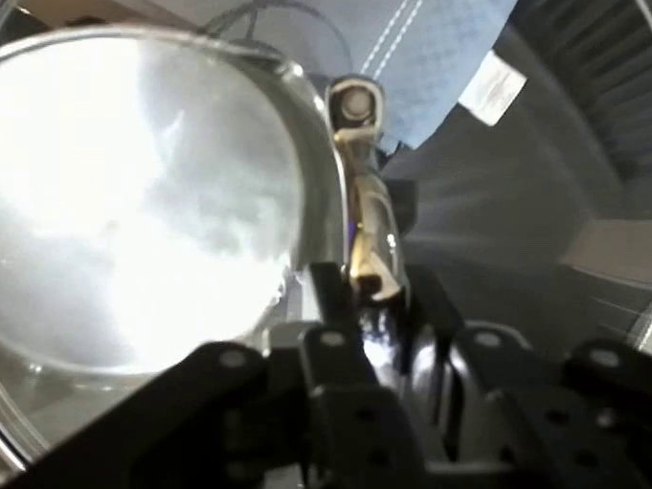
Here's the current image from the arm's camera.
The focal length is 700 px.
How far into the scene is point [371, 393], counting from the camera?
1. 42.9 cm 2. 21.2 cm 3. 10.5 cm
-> 3. 10.5 cm
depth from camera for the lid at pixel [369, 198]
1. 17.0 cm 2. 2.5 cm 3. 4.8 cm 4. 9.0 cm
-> 1. 17.0 cm
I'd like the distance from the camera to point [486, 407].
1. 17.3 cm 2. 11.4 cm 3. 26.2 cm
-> 2. 11.4 cm
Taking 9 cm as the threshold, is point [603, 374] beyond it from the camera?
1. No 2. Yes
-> 2. Yes
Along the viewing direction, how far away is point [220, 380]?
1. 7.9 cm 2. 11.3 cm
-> 2. 11.3 cm
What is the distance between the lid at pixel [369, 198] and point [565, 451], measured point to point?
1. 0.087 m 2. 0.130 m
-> 1. 0.087 m
